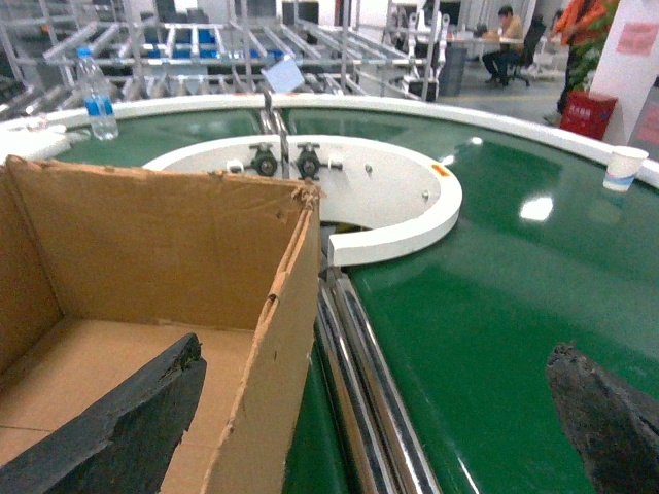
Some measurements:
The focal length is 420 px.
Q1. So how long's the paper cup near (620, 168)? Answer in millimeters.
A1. 106mm

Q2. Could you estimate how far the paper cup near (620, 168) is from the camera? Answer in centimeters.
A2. 92cm

